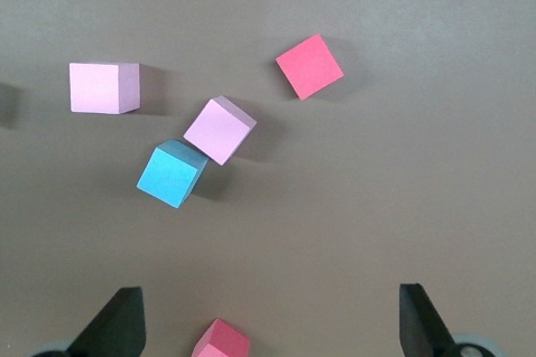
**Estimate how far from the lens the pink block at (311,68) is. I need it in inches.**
20

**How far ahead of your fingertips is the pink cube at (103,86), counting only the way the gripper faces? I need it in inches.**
15

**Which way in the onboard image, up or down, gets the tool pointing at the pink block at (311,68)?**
up

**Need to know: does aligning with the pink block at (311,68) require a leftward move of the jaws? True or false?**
false

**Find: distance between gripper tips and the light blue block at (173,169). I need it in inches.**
16

